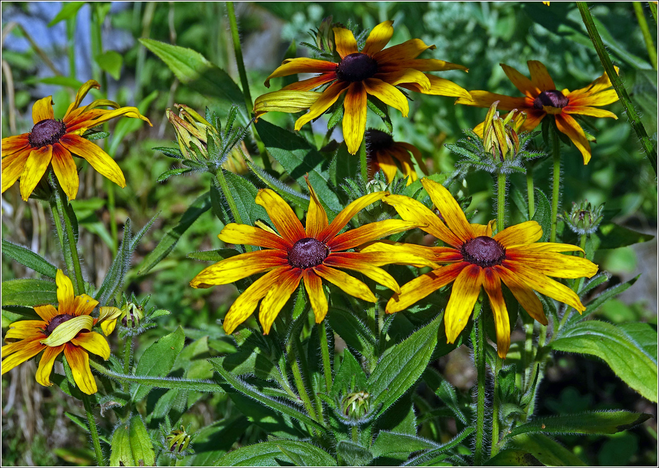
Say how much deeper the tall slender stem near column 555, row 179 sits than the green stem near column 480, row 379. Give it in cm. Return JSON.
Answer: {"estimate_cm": 6.0}
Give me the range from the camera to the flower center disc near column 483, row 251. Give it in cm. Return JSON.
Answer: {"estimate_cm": 34.2}
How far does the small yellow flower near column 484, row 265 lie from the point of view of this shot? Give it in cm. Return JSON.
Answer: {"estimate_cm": 34.1}
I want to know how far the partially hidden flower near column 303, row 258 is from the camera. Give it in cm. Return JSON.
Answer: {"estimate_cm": 33.8}
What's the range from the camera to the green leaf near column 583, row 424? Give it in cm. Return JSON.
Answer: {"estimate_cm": 35.9}
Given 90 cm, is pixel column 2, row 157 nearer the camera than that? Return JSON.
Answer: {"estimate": true}
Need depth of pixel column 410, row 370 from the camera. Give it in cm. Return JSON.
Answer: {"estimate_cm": 35.7}
